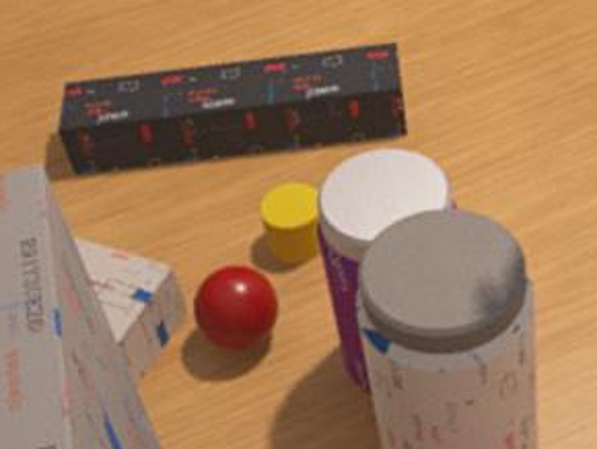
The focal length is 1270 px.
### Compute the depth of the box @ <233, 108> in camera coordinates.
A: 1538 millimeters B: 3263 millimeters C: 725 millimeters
C

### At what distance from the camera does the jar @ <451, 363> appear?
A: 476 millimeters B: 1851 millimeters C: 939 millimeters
A

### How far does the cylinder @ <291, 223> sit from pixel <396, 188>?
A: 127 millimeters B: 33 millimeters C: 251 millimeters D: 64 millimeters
A

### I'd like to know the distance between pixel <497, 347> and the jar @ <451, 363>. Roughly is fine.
18 millimeters

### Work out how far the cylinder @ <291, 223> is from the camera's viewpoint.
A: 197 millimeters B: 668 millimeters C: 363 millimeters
B

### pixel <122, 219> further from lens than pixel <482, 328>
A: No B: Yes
B

